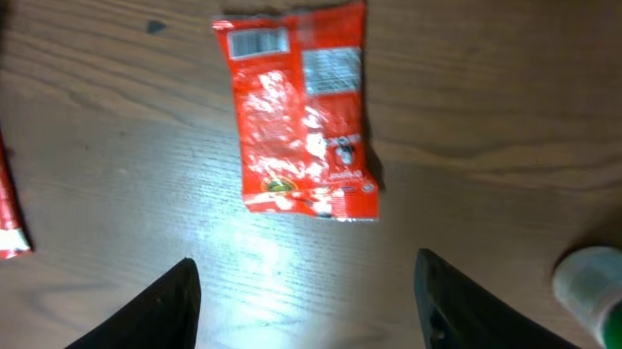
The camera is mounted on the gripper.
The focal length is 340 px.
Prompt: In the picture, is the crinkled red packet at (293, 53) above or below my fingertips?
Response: above

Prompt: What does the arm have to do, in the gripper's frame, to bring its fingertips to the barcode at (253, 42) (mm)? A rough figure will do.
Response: left by 35; up by 43; forward by 193

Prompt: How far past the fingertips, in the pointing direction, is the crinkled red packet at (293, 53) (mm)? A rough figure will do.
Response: 189

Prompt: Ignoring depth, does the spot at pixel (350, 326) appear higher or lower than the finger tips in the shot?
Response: lower

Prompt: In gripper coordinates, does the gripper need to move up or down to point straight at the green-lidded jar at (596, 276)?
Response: down

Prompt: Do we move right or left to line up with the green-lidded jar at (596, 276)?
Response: right

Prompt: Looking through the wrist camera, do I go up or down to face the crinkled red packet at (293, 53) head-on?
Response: up

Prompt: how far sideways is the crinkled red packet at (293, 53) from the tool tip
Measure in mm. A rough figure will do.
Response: left by 5

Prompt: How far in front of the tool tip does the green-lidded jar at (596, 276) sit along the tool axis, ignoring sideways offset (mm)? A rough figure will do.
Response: 138

